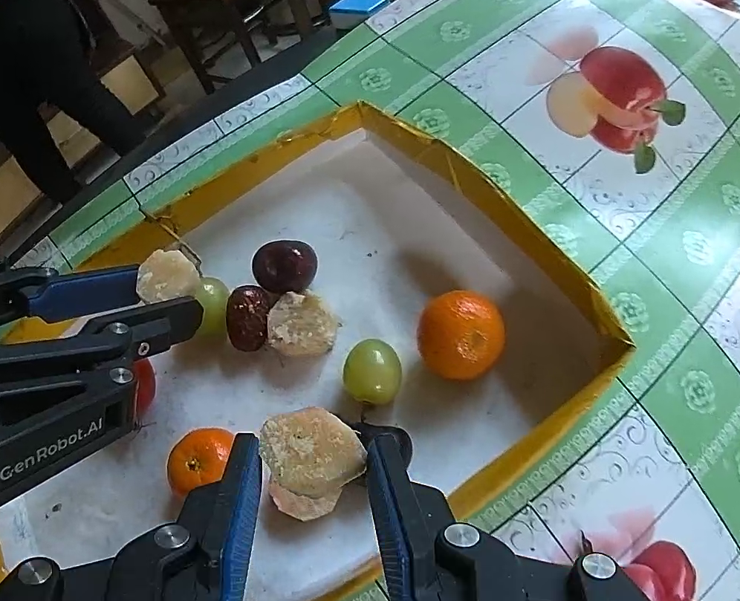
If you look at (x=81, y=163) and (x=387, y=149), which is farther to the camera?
(x=81, y=163)

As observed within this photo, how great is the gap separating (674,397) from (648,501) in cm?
4.9

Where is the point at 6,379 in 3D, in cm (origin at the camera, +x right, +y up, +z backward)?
(-9.8, -2.0, -9.5)

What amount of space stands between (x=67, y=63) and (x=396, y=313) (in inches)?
44.40

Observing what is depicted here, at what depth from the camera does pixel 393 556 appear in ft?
0.258

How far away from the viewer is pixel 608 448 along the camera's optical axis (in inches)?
6.77

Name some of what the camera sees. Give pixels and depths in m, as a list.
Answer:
- lumpy yellowish chunk [310, 454]: 0.111 m
- small orange [198, 460]: 0.163 m

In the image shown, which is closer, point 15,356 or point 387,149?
point 15,356

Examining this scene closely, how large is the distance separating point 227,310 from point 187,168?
11.4 cm

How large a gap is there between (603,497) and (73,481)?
0.257 meters

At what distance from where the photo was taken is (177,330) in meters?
0.165

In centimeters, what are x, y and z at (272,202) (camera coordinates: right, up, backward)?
(-5.3, 5.5, -24.8)

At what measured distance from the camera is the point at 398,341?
20.5 cm

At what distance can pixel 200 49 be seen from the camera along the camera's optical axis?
142.3cm

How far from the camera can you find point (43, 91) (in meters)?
0.854

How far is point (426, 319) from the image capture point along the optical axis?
18.1 centimetres

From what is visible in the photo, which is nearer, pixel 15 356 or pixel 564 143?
pixel 15 356

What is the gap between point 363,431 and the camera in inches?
6.80
